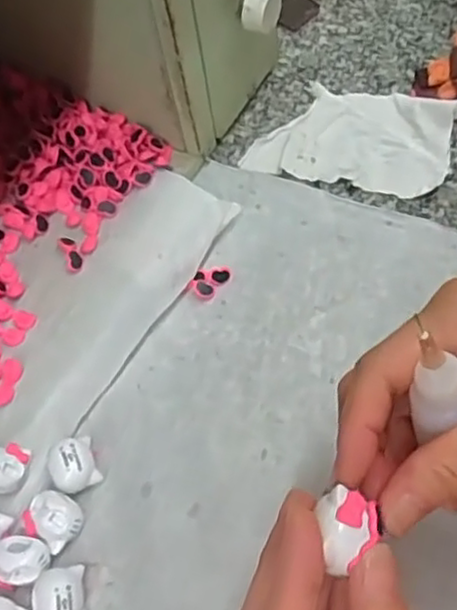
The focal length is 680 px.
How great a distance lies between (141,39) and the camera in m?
0.364

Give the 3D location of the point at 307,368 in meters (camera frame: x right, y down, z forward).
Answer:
(0.042, 0.034, 0.358)

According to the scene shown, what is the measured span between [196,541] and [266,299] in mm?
134

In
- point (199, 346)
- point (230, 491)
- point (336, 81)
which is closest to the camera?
point (230, 491)

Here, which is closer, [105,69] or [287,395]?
[287,395]

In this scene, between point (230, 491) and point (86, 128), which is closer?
point (230, 491)

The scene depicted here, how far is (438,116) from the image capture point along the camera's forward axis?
16.71 inches

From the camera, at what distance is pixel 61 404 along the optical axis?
354 millimetres

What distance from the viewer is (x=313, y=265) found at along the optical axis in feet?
1.273

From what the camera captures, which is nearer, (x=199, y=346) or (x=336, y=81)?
(x=199, y=346)

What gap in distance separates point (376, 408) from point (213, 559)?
5.12 inches

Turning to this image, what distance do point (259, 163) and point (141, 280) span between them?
11.0cm

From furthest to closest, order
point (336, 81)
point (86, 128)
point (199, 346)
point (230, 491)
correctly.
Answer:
point (336, 81), point (86, 128), point (199, 346), point (230, 491)

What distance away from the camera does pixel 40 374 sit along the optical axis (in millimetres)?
355

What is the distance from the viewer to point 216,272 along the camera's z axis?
15.12 inches

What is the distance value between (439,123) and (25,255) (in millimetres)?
265

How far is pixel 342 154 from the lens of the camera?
16.57 inches

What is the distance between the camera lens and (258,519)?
1.040 ft

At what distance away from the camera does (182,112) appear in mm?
388

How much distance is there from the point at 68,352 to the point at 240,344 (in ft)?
0.297

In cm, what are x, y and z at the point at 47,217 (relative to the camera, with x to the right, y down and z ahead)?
(-10.4, -5.1, 39.9)

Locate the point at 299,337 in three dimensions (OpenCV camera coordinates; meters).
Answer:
(0.039, 0.018, 0.366)

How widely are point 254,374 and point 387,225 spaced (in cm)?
12.2
